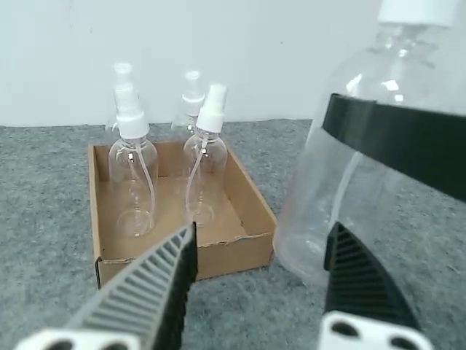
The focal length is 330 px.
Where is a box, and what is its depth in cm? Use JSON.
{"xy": [234, 244], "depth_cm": 29.5}
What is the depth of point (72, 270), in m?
0.316
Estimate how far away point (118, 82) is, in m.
0.278
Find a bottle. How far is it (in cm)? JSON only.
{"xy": [204, 149], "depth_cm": 33.7}
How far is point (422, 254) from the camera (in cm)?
39.2
